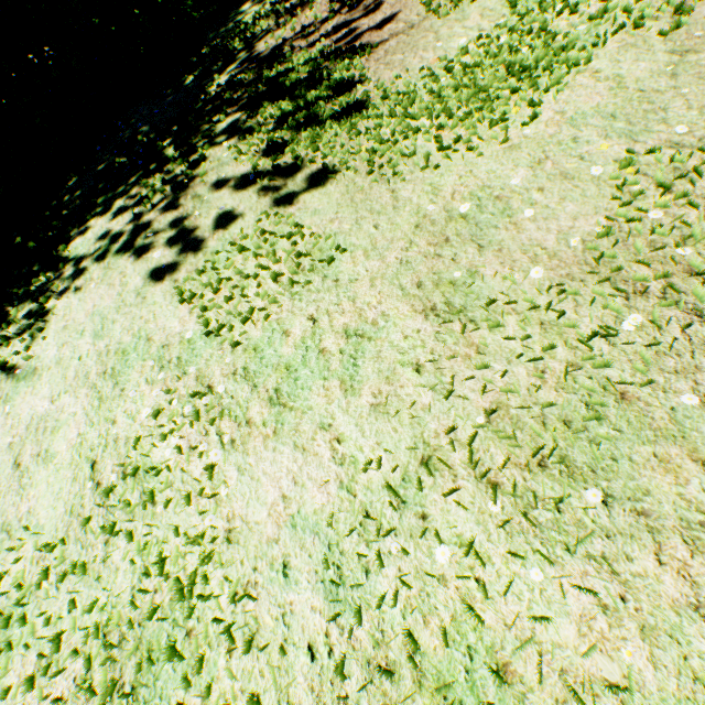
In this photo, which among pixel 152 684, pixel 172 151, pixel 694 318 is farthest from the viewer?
pixel 172 151

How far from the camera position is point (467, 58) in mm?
4137

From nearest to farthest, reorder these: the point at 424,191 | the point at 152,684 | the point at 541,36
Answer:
the point at 152,684, the point at 424,191, the point at 541,36

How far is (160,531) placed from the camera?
270 cm

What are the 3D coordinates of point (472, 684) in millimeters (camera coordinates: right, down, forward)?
(568, 1577, 1674)

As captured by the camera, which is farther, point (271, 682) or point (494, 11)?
point (494, 11)

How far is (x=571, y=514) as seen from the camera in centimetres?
180

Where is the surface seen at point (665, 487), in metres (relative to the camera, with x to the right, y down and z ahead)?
(1.50, 0.65, 1.69)

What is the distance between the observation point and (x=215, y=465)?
2.79 metres

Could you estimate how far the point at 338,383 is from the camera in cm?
268

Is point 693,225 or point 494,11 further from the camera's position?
point 494,11

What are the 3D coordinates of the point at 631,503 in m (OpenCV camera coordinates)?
(1.36, 0.74, 1.71)

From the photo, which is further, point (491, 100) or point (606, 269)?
point (491, 100)

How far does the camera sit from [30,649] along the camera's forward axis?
8.42ft

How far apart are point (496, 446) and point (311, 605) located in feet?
4.86

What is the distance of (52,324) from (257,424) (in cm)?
413

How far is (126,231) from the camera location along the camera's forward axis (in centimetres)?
535

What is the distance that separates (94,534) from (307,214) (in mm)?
3606

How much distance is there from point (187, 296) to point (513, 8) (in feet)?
16.6

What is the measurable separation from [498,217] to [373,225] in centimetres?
115

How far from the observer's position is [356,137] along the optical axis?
4266 mm

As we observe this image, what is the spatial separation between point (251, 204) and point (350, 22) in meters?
4.24

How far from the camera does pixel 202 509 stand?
2.67 m
